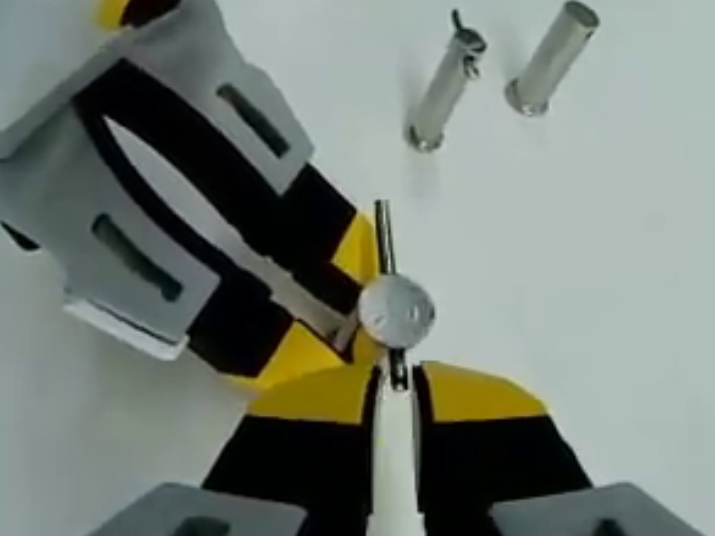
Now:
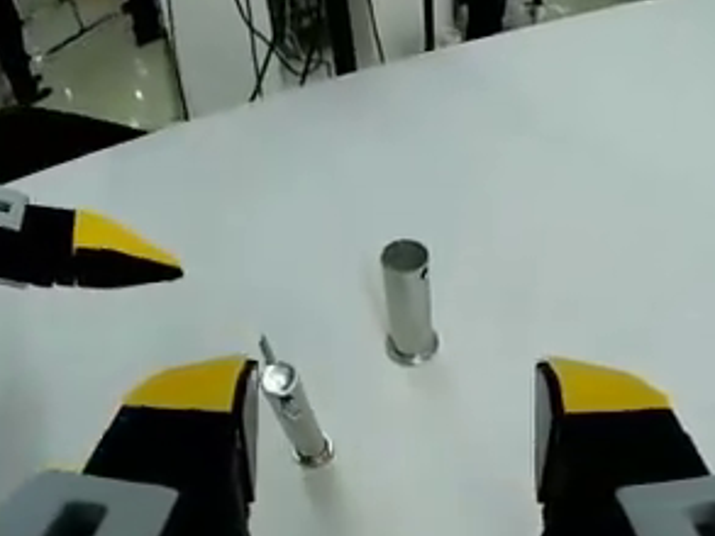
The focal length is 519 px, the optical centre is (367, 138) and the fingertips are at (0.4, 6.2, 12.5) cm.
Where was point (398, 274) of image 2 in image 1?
[573, 24]
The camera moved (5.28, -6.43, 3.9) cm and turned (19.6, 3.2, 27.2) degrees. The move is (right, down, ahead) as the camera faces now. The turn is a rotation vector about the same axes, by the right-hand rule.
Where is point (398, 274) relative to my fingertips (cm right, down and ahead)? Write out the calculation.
Match in image 1: (573, 24)
Lens distortion: too large to triangulate
Depth ≈ 19.8 cm
Right of the camera ≈ 1.2 cm
Down from the camera ≈ 5.4 cm
From the fingertips = (right, down, depth) − fingertips = (1.2, 5.4, 19.8) − (0.4, 6.2, 12.5) = (0.8, -0.8, 7.3) cm
Would closing now pinch that exact spot? no
